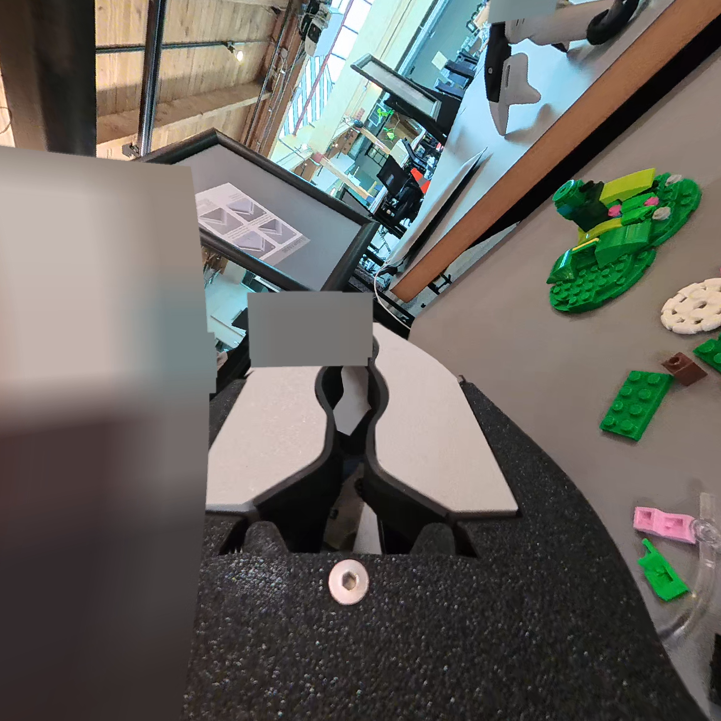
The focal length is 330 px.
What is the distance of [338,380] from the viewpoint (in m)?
0.104

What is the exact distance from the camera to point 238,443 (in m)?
0.075

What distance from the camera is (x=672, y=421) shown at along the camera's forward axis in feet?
0.457

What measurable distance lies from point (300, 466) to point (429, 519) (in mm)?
28

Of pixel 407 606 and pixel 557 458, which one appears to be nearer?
pixel 407 606

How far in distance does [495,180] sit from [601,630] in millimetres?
402

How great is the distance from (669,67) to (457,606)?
1.403 feet

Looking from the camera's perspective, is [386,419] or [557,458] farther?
[557,458]

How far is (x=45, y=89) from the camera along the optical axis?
156.4 cm

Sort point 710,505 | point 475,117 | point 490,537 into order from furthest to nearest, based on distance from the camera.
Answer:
point 475,117
point 710,505
point 490,537

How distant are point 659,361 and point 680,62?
0.961 feet

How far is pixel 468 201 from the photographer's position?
1.324 ft

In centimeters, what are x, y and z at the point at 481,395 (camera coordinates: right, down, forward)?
(3.2, 0.9, 9.1)

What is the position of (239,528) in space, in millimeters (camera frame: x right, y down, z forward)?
(-22, 30, 61)

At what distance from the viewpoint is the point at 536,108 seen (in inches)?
15.62

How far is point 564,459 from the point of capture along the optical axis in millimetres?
169

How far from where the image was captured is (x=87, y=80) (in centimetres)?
163.0

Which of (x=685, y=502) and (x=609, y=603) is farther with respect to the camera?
(x=685, y=502)

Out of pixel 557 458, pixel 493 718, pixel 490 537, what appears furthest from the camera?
pixel 557 458

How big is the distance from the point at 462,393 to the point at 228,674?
72 millimetres

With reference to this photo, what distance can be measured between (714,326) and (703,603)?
0.342ft

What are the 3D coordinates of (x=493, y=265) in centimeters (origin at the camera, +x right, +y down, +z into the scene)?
(14.3, -10.3, 36.2)

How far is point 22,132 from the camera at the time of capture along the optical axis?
1.752 m
